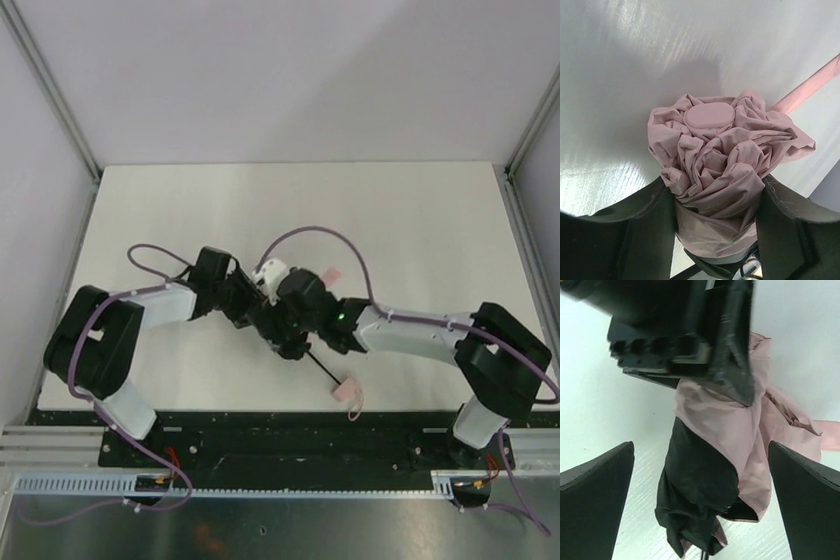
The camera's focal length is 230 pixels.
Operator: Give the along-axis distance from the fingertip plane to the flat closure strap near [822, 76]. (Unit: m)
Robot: 0.113
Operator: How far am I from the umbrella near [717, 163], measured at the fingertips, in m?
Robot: 0.045
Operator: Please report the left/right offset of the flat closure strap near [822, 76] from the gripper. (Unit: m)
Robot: right: 0.105
